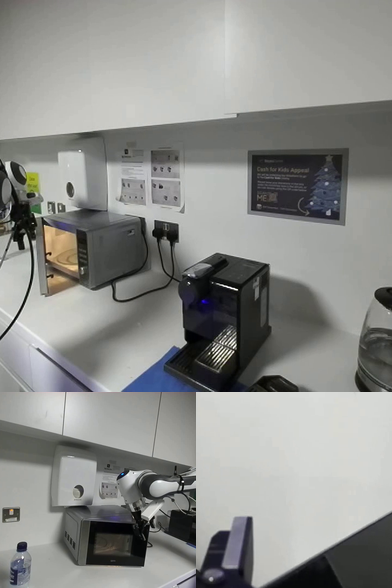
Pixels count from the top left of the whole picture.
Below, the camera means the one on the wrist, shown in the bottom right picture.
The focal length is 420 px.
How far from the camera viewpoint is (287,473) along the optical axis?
0.432 meters

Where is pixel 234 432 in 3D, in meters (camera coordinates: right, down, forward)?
(-0.065, -0.063, 0.459)

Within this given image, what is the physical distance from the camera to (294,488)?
430mm

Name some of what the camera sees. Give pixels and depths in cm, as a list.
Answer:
- tabletop [240,425]: 45.4 cm

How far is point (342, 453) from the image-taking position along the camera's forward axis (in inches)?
15.68

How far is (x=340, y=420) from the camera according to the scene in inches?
15.56

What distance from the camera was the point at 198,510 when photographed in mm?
502

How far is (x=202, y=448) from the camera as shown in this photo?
48.7 centimetres

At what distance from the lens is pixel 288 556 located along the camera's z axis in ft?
1.462

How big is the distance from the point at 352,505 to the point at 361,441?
6.1cm

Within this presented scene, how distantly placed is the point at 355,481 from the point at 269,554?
0.429 feet

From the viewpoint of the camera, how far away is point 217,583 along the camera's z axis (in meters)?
0.112

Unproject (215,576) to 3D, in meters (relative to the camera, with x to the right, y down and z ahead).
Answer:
(-0.021, 0.023, 0.114)
